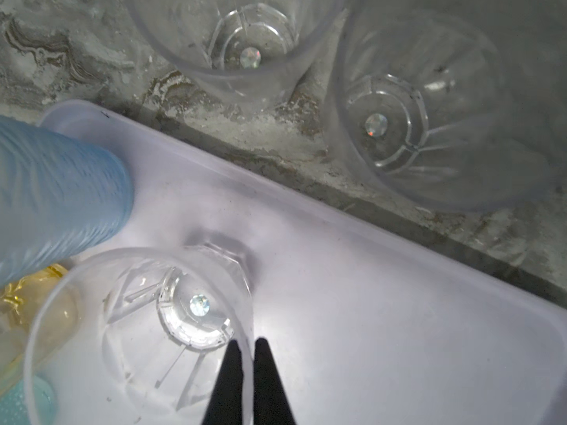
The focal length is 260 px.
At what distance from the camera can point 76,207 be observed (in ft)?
0.395

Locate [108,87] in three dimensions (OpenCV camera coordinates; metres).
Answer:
(-0.122, -0.081, 0.167)

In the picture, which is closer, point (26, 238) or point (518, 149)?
point (26, 238)

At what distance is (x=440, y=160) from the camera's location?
182mm

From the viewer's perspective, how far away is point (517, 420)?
0.639ft

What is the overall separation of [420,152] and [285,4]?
124mm

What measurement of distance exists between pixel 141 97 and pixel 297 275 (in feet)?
0.512

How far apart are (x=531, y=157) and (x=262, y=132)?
167 millimetres

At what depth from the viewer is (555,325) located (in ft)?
0.619

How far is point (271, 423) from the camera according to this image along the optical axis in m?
0.062

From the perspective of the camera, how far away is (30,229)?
0.315 feet

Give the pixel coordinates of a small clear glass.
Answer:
(136, 335)

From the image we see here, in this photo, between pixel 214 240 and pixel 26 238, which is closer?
pixel 26 238

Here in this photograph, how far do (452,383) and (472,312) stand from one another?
0.151ft

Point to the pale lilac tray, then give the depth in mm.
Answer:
(414, 301), 186 mm

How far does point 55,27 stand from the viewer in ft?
0.532

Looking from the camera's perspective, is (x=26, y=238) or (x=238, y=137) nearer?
(x=26, y=238)

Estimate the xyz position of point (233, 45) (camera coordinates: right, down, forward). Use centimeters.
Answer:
(-3.4, -10.3, 16.9)

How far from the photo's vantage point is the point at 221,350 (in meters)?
0.140
